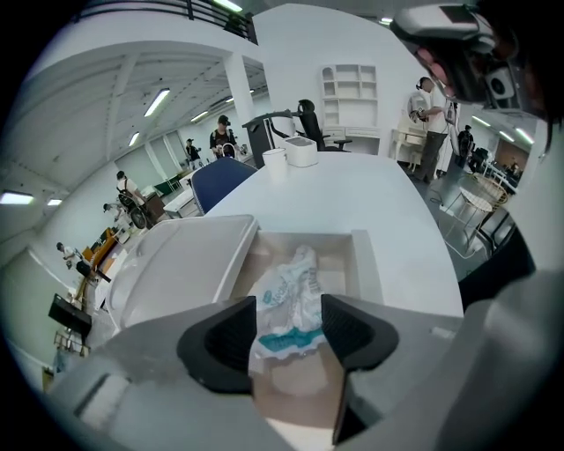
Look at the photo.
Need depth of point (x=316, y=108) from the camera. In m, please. The camera is 1.919 meters from point (x=316, y=108).
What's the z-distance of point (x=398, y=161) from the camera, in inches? 81.0 inches from the camera.
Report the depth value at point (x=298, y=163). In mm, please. Depth: 497 millimeters.
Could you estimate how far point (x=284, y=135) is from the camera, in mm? I'd say 1577 millimeters.
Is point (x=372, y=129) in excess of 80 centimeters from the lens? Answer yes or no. Yes
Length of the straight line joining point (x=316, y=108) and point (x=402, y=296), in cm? Somewhere around 296.6 centimeters.
